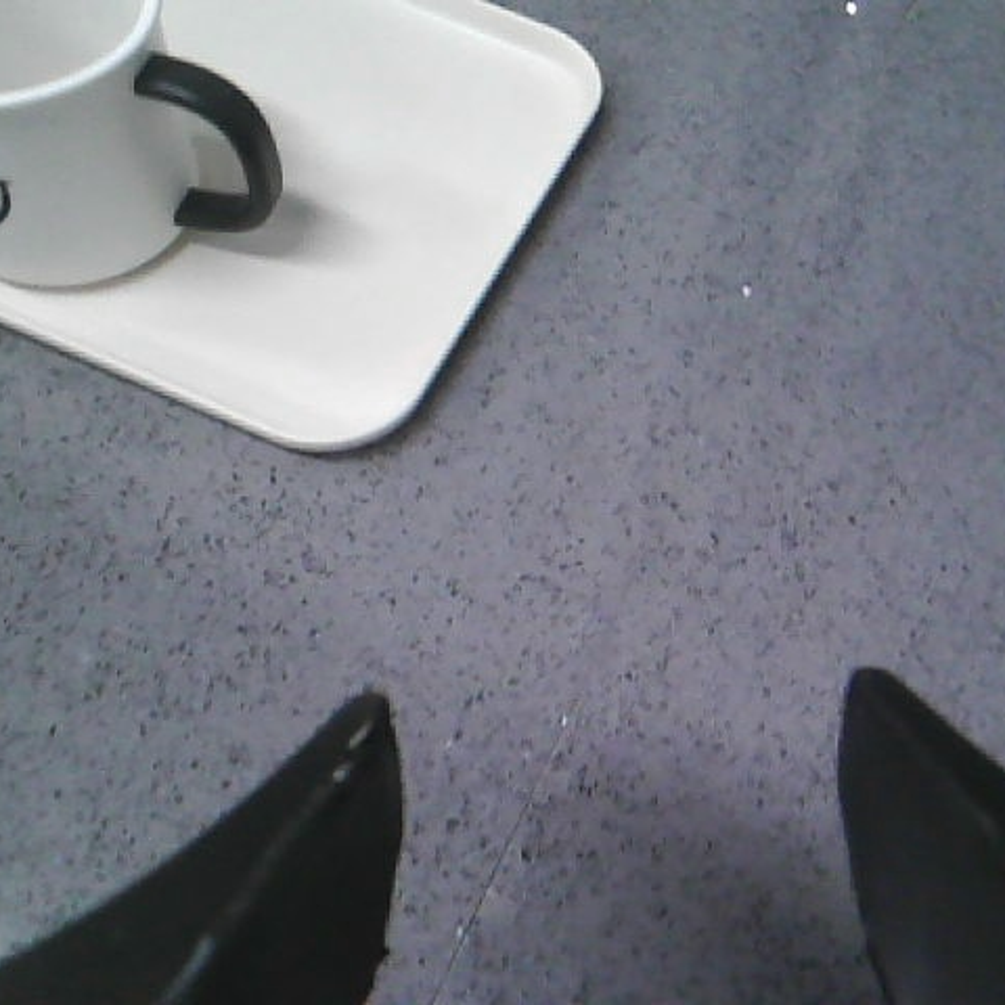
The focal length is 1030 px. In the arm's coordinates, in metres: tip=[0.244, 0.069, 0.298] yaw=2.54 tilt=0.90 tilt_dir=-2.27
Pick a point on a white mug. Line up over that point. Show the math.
White mug: at (70, 151)
Going straight down, the gripper lands at: (555, 957)
Gap right in the image ≈ -0.148 m
Gap up in the image ≈ 0.204 m
Image right, in the arm's axes = (cos(yaw), sin(yaw)) = (cos(2.54), sin(2.54)) = (-0.824, 0.566)
Image up, in the arm's axes = (-sin(yaw), cos(yaw)) = (-0.566, -0.824)
Move = gap right × image right + gap up × image up = -0.148 × (-0.824, 0.566) + 0.204 × (-0.566, -0.824) = (0.006, -0.252) m
Goal = tip + move = (0.244, 0.069) + (0.006, -0.252) = (0.250, -0.183) m
Distance to move = √(0.006² + (-0.252)²) = 0.252 m
Lined up before the move (within 0.02 m)? 0.252 ≥ 0.02, so no
